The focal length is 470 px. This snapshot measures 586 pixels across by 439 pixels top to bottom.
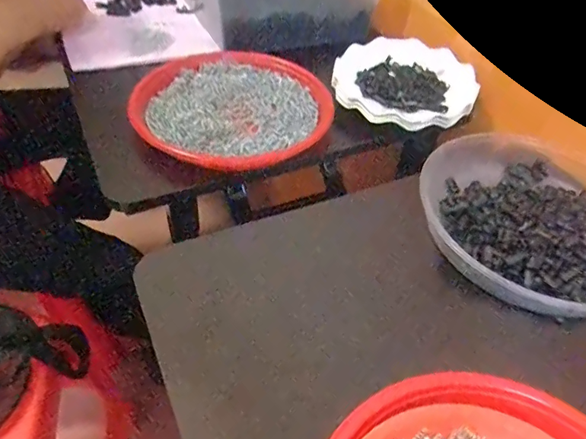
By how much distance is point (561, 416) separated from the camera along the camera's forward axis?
323 millimetres

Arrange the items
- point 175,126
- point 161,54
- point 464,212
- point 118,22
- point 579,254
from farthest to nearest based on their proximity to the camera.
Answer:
1. point 118,22
2. point 161,54
3. point 175,126
4. point 464,212
5. point 579,254

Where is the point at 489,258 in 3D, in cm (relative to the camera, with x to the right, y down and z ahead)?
(17.6, 3.5, 42.6)

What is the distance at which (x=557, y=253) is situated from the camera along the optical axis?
0.432m

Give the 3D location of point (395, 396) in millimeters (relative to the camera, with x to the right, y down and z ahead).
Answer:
(71, 123, 330)

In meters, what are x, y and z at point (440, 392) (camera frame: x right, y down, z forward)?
(0.104, 0.122, 0.335)

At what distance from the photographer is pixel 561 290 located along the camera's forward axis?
414 mm

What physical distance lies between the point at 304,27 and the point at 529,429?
0.656m

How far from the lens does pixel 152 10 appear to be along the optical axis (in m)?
0.855

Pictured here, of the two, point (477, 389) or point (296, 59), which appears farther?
point (296, 59)

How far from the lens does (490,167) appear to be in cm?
54.3

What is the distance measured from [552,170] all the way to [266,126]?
340 millimetres

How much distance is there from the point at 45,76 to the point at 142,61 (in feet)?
0.614

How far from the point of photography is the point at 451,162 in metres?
0.521

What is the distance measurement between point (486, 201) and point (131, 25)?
0.638 meters

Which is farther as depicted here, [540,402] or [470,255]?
[470,255]

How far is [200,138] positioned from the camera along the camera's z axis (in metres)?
0.554

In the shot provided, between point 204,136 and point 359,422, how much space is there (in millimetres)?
365

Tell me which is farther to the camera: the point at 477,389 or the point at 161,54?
the point at 161,54

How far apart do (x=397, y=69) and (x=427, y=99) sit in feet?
0.254

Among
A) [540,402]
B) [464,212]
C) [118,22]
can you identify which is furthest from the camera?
[118,22]

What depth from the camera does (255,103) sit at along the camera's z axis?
62.0 cm

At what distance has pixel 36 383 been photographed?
630 millimetres
